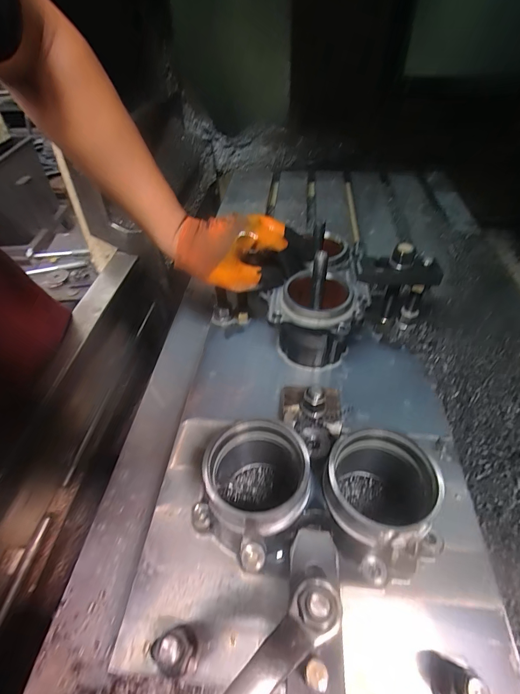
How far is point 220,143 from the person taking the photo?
1.32 metres

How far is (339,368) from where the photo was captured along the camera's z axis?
1.473 ft

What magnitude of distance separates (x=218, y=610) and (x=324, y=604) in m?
0.10

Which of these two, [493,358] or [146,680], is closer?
[146,680]

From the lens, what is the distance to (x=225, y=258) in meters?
0.40

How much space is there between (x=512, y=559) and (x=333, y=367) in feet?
0.84

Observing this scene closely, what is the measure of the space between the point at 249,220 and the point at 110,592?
40.6 centimetres

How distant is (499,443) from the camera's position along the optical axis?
0.40 m

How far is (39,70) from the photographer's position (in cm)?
33.0

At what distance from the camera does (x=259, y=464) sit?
375 millimetres

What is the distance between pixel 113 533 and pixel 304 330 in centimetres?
29.8

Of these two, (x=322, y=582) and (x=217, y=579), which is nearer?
(x=322, y=582)

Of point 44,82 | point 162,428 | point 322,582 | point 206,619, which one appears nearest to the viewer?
point 322,582

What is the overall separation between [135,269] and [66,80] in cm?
59.1

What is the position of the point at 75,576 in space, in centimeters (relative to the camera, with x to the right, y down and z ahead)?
(-17.8, 22.0, 33.5)

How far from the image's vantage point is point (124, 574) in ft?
1.10

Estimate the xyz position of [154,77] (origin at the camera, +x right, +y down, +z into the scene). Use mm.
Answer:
(-364, -928, 1203)

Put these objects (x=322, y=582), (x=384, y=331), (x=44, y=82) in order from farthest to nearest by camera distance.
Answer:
(x=384, y=331), (x=44, y=82), (x=322, y=582)

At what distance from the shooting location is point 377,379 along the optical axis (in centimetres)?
43.8

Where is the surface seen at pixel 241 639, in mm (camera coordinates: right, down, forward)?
(-14, 222, 266)

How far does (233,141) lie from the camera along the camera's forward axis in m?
1.39

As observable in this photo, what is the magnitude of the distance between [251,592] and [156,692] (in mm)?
106
